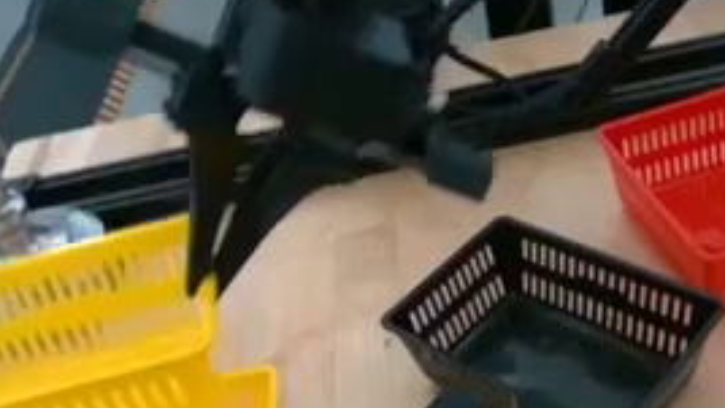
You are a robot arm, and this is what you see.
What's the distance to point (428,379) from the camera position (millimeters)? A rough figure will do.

514mm

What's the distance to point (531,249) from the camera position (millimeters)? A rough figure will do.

528mm

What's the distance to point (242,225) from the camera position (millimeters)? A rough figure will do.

347mm

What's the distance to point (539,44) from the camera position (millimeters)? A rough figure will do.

802mm

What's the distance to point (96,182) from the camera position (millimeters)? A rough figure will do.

755mm

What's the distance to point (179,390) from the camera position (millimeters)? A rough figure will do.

334mm

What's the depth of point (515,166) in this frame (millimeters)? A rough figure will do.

668mm

